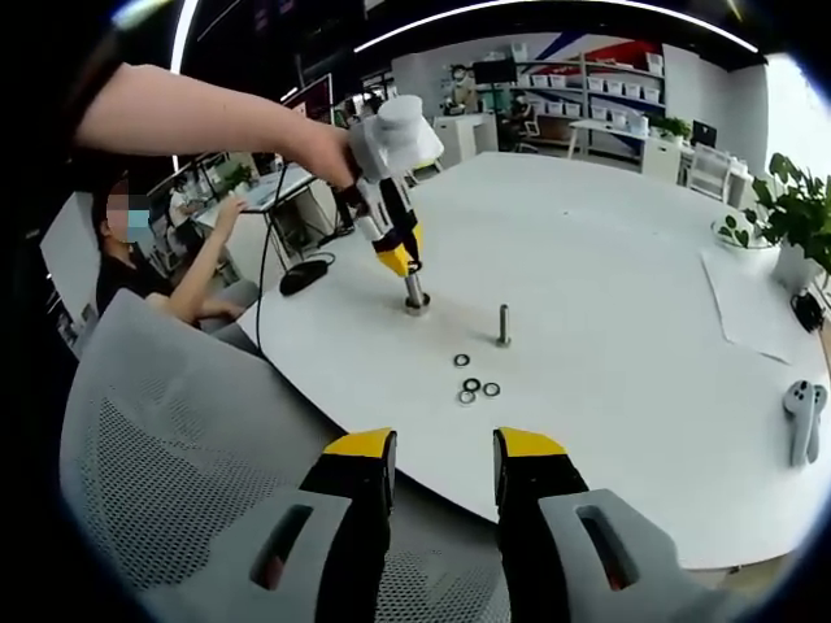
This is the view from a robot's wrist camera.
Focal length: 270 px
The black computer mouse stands 0.027 m high.
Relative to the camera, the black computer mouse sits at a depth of 0.497 m.
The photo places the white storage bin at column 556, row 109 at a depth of 3.929 m.
